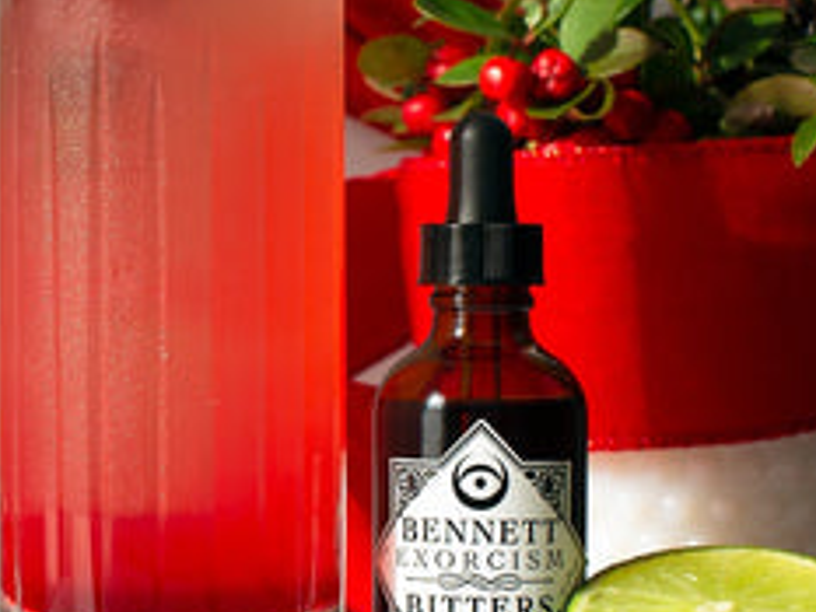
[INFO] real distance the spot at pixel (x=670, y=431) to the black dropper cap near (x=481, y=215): 0.11 m
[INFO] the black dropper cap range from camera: 0.64 m
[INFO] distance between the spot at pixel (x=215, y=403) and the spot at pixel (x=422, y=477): 0.04 m
